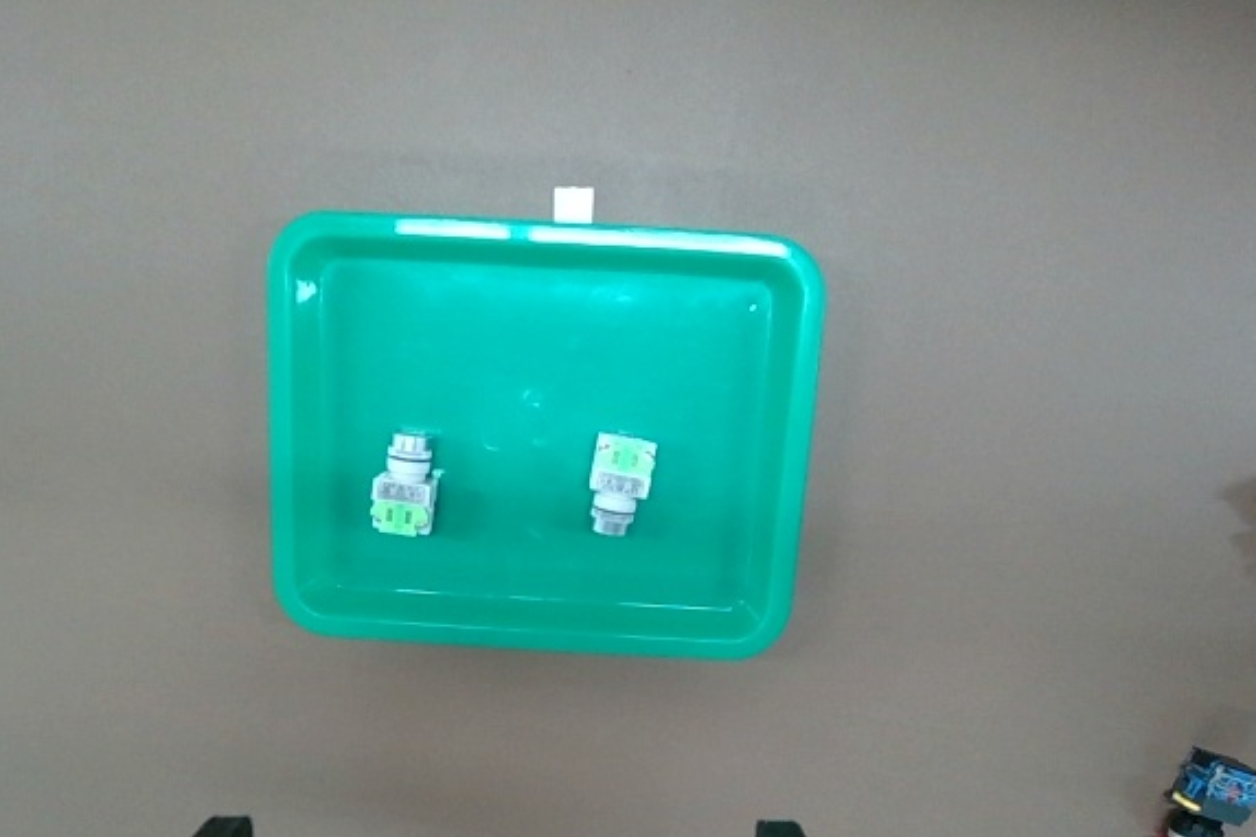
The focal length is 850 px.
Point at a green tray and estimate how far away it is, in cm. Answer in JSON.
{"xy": [503, 338], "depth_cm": 54.0}
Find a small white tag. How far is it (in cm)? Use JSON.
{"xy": [571, 200], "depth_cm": 52.0}
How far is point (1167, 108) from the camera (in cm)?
50.1
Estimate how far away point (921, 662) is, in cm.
58.1
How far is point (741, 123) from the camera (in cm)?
50.8
